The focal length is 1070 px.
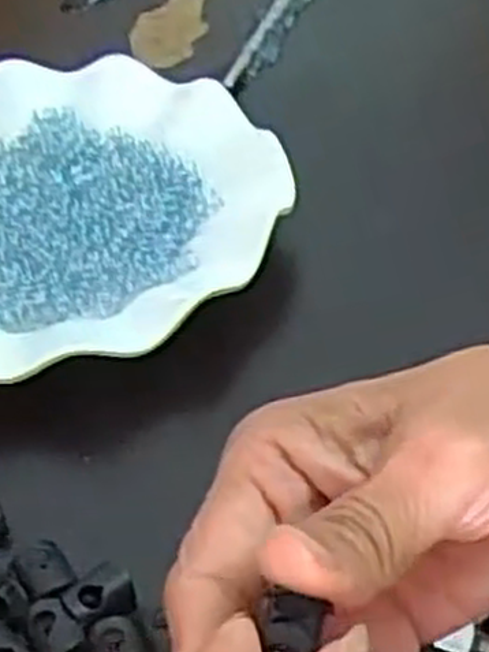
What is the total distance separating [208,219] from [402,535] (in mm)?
222

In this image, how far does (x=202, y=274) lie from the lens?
39.7cm

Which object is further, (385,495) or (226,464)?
(226,464)

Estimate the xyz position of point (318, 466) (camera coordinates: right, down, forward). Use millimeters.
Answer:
(17, 32, 242)

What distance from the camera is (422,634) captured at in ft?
0.856

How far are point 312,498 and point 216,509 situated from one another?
0.023 metres

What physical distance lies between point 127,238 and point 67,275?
0.090 feet

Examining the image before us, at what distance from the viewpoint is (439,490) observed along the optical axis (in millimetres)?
224

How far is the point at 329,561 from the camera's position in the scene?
0.200 m

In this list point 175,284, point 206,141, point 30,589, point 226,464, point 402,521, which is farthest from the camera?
point 206,141

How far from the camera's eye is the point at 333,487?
0.242 meters

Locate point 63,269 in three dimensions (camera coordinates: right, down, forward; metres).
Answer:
(-0.067, -0.020, 0.405)

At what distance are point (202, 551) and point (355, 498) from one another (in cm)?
3.5

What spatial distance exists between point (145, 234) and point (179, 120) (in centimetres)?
6.4

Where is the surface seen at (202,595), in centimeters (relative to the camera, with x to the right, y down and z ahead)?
(-0.9, 5.6, 21.9)

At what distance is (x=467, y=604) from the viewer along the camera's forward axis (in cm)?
26.3

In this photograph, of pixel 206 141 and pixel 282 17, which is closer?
pixel 206 141

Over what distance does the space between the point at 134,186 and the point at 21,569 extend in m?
0.176

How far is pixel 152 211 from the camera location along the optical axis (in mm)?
420

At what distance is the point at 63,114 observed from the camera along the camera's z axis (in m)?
0.470

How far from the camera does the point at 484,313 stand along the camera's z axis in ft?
2.377

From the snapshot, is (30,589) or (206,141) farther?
(206,141)

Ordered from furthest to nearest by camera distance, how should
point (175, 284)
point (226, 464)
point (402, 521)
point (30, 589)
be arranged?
point (175, 284), point (30, 589), point (226, 464), point (402, 521)
